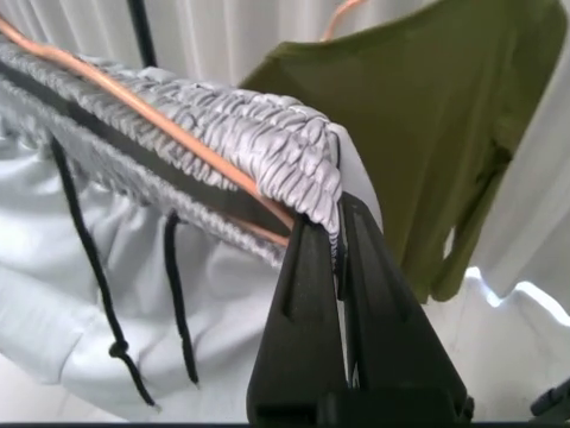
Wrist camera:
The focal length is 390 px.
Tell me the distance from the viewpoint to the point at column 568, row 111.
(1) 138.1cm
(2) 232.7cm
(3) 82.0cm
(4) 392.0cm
(3)
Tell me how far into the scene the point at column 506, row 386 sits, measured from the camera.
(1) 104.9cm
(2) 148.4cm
(1)
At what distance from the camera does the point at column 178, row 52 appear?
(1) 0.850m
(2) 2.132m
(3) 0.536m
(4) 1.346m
(4)
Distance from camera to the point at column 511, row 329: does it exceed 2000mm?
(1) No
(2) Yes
(1)
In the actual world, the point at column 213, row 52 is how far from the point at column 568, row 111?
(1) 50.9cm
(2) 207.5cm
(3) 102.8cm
(3)
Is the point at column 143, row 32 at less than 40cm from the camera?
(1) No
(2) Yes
(1)
